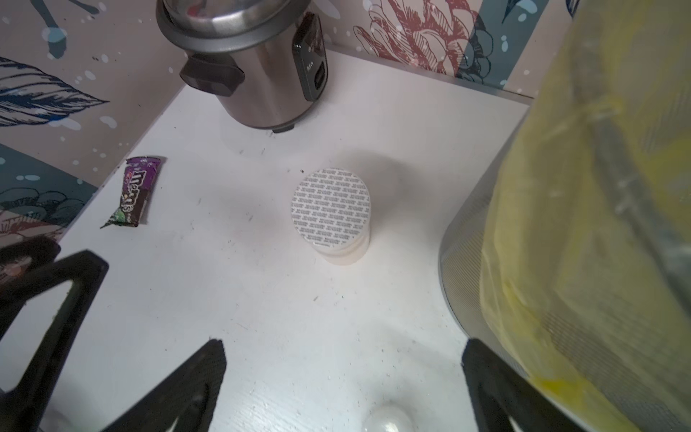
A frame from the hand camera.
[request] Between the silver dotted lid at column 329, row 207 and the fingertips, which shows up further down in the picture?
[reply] The fingertips are further down in the picture.
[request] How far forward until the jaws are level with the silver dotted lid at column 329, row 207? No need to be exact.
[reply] 162 millimeters.
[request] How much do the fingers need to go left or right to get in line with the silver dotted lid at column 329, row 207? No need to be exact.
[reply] Maybe 16 millimeters left.
